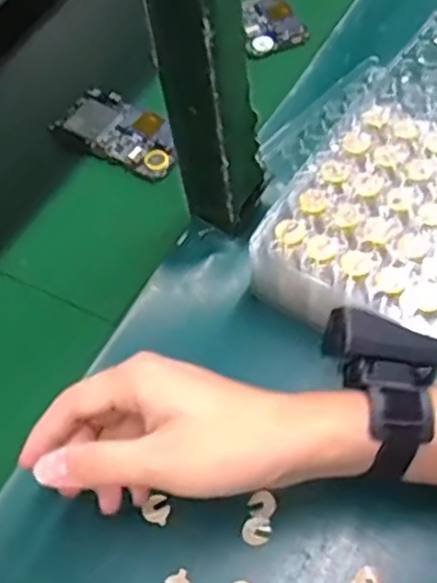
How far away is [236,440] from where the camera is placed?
0.345 m

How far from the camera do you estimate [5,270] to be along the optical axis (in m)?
0.564

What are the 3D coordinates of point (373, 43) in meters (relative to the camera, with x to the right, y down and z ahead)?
(0.151, -0.239, 0.668)

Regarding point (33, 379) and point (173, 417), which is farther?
point (33, 379)

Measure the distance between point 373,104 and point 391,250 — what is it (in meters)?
0.128

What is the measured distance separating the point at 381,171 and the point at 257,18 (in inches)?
11.96

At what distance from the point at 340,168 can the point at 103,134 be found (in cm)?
25.1

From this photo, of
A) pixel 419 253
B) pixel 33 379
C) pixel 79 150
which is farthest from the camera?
pixel 79 150

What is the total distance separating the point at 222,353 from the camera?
1.627ft

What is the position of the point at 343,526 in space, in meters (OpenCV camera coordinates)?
(0.080, 0.149, 0.423)

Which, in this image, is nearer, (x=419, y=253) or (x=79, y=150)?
(x=419, y=253)

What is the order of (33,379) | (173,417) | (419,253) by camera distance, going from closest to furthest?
(173,417) → (419,253) → (33,379)

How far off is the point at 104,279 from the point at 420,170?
0.252 meters

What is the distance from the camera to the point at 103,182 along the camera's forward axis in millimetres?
612

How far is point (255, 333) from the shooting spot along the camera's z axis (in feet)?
1.658

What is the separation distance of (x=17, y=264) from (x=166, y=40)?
0.786ft

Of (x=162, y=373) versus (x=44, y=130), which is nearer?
(x=162, y=373)

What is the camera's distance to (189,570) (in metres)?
0.419

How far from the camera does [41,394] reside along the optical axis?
519mm

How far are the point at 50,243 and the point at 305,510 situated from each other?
30.0 centimetres

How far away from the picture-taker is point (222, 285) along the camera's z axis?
1.736ft

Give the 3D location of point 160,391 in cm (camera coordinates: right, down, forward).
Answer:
(-2.9, 5.2, 35.5)

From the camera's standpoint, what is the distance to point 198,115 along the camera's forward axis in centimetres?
44.6
